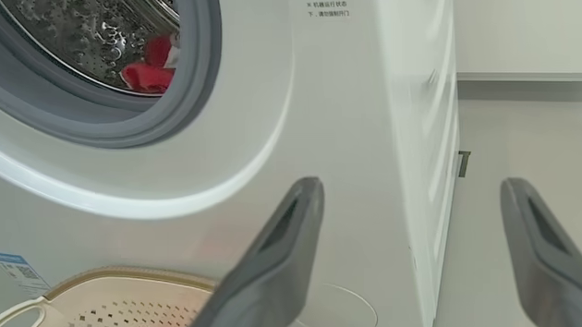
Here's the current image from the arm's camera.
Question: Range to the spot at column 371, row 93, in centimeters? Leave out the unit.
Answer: 32.3

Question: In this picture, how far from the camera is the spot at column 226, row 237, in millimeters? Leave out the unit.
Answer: 472

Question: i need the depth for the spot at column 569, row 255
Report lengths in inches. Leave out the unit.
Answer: 3.2

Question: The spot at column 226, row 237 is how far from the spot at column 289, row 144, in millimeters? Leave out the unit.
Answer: 145

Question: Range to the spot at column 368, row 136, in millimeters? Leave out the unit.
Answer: 346

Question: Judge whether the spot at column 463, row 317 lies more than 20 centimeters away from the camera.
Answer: Yes.

